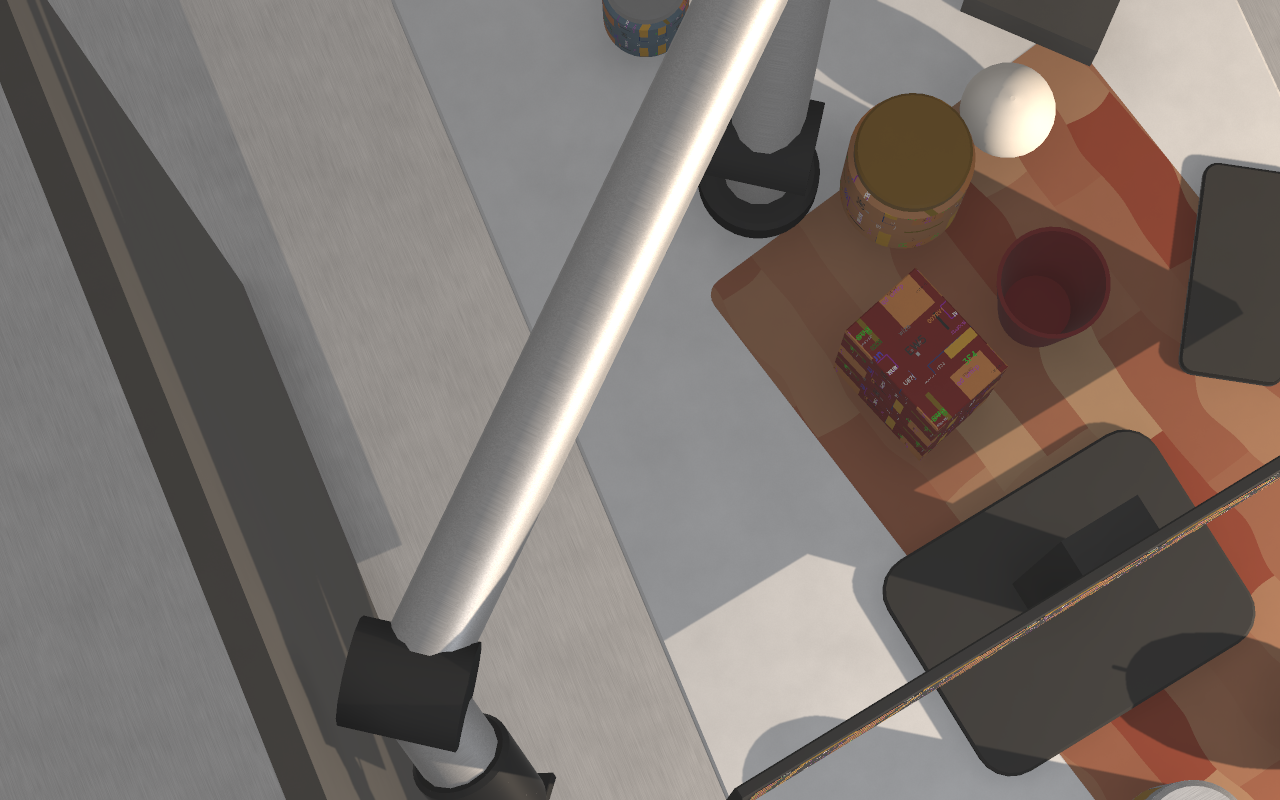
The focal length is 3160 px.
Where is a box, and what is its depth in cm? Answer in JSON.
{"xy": [918, 364], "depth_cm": 206.3}
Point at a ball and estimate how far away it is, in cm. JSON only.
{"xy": [1008, 109], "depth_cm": 217.6}
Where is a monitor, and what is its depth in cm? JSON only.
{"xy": [1079, 644], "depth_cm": 217.5}
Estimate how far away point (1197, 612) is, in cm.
217.8
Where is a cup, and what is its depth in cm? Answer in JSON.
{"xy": [1051, 286], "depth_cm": 222.0}
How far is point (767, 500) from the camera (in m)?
2.20
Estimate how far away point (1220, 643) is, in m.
2.17
